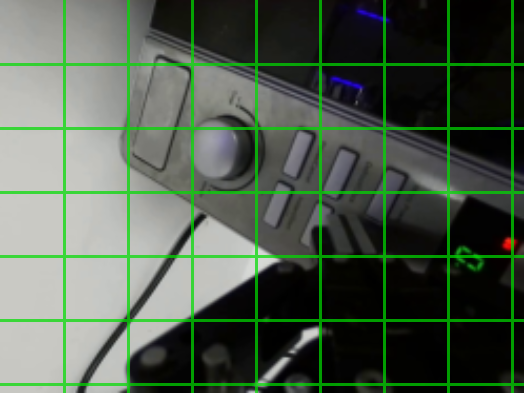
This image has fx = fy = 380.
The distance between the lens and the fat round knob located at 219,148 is 0.184 m.
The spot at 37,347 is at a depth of 0.276 m.
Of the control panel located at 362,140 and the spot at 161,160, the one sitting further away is the spot at 161,160.
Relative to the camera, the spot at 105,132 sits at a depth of 0.236 m.
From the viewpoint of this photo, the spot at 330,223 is 0.155 m away.
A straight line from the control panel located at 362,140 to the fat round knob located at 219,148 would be 0.066 m long.
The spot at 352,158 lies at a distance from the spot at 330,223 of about 0.031 m.
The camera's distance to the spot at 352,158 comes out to 0.164 m.
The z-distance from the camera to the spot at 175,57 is 0.204 m.
